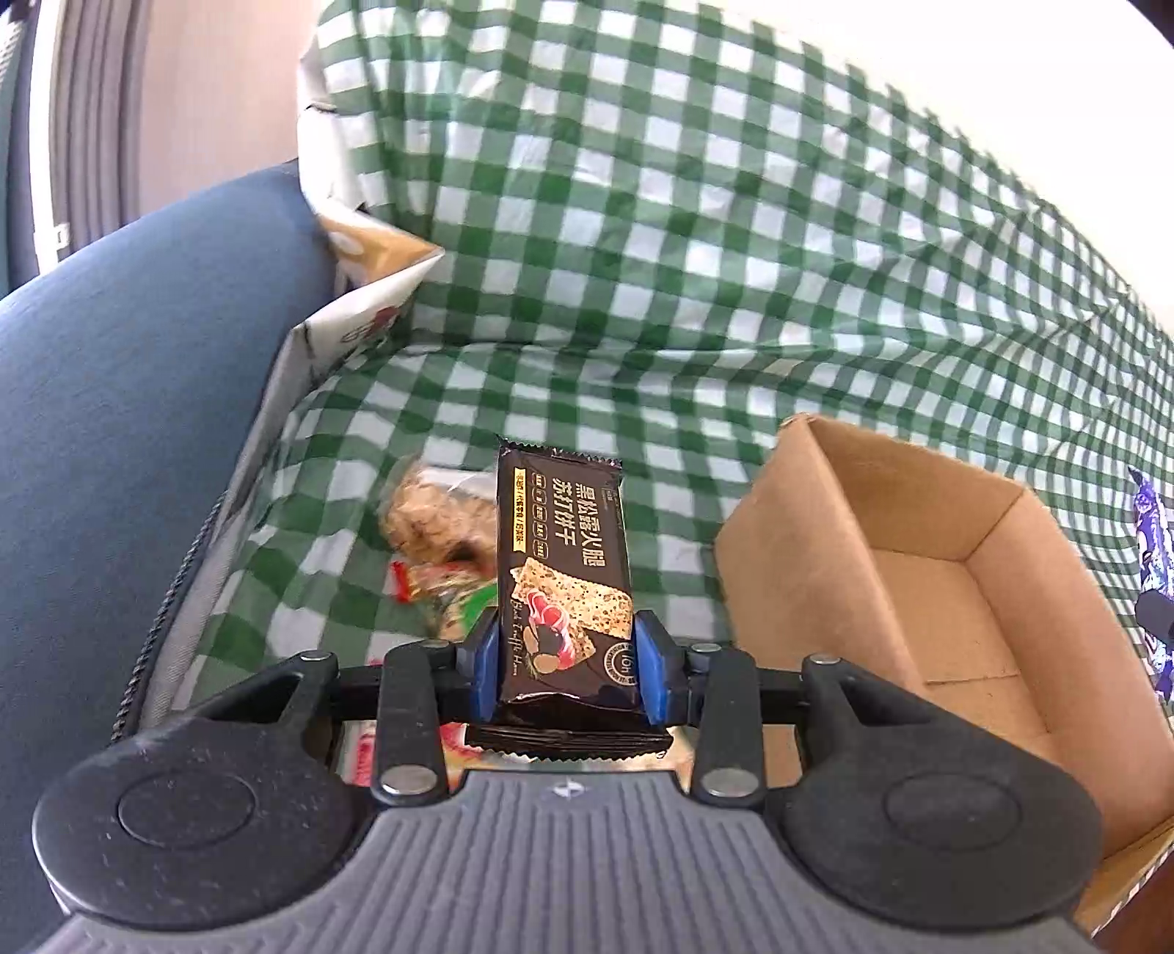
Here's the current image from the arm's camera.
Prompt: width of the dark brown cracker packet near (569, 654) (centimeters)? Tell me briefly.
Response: My estimate is 3.7 cm.

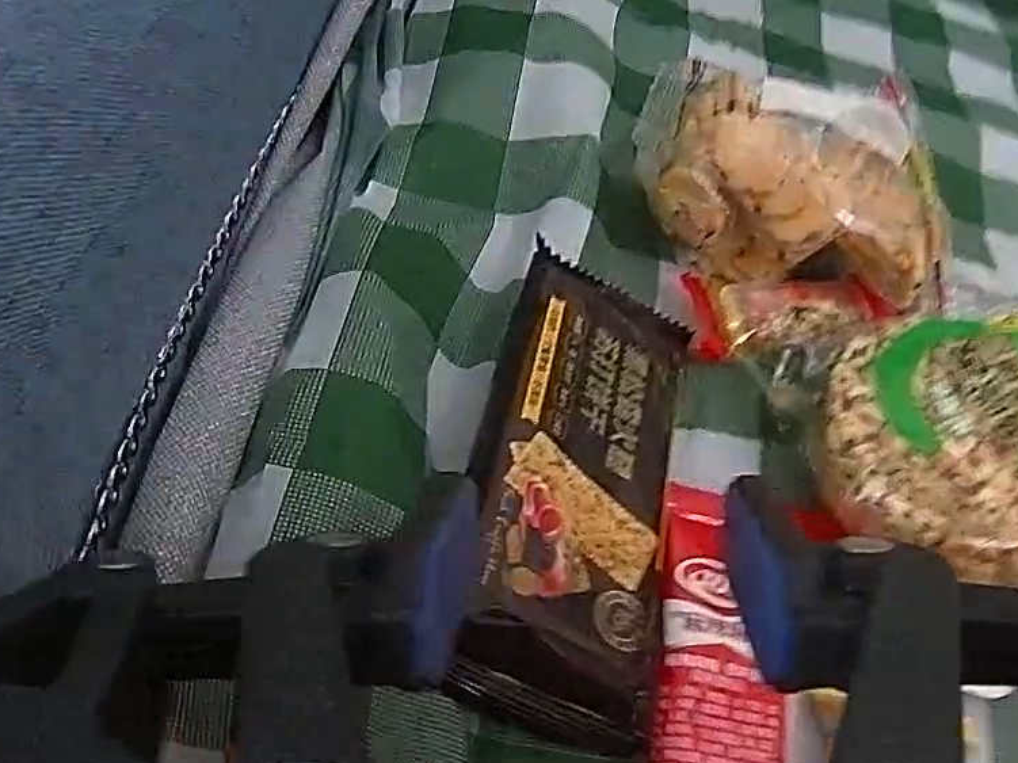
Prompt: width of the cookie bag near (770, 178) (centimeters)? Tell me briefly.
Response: My estimate is 5.6 cm.

